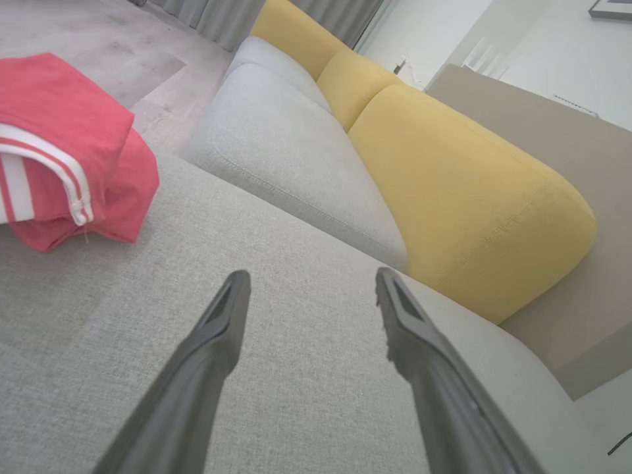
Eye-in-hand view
Prompt: The surface at [64, 361] closer than the surface at [458, 310]? True or false?
Response: True.

Prompt: For the garment @ [7, 145] and the surface at [374, 31], whose distance to the camera is larger?
Response: The surface at [374, 31].

Prompt: Is it the case that the surface at [503, 56] lies farther from the camera than the surface at [446, 220]? True or false?
Response: True.

Prompt: From where this photo was taken, how far away is the surface at [232, 29]? No need to be exact. Spell it out.
Response: Three hundred twenty centimetres.

